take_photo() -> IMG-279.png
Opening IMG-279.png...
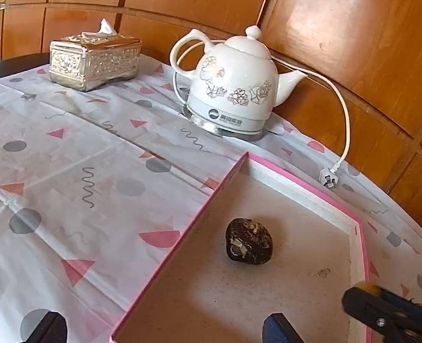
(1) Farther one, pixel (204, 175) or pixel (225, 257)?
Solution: pixel (204, 175)
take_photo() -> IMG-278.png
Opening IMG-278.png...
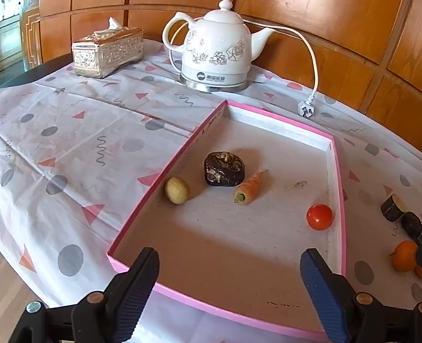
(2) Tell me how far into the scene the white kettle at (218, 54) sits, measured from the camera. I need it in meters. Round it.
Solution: 0.40
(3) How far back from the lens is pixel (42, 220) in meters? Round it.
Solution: 0.19
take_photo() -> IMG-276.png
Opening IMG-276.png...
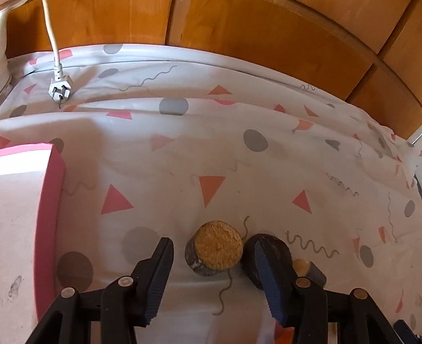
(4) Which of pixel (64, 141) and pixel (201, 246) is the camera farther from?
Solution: pixel (64, 141)
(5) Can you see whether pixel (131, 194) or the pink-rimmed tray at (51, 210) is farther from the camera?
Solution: pixel (131, 194)
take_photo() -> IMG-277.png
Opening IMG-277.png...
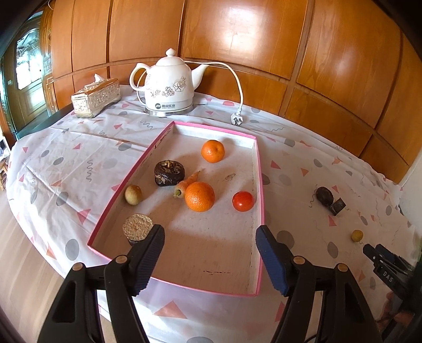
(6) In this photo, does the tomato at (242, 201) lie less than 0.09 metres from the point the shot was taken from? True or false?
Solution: False.
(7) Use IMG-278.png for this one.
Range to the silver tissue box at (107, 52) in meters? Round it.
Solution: 0.45
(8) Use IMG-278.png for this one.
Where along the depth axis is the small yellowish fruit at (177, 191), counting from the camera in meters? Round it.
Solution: 0.22
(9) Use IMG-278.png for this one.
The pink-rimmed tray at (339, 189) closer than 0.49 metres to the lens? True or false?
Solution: True.
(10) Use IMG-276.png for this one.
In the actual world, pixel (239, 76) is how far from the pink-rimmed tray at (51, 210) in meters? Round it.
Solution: 0.28
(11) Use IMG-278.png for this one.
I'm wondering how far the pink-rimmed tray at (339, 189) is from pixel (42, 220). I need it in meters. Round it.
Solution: 0.33
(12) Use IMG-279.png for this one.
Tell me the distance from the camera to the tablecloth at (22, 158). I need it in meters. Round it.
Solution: 0.26
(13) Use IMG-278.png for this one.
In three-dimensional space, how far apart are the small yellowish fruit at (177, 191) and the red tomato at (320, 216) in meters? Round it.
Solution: 0.14
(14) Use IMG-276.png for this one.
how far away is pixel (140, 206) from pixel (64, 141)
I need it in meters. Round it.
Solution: 0.11
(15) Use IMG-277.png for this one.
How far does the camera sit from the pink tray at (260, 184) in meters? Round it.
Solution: 0.23
